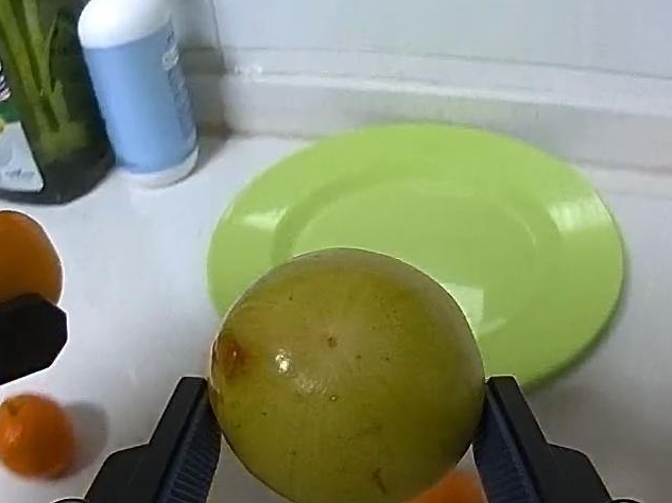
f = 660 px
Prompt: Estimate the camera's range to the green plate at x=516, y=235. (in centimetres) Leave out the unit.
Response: 36

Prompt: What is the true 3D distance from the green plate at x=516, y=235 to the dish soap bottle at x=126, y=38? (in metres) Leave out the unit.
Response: 0.25

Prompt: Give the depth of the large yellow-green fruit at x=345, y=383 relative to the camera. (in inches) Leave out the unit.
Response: 4

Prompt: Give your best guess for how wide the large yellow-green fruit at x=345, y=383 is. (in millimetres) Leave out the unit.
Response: 44

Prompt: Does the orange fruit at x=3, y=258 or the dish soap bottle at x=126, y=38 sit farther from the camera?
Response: dish soap bottle

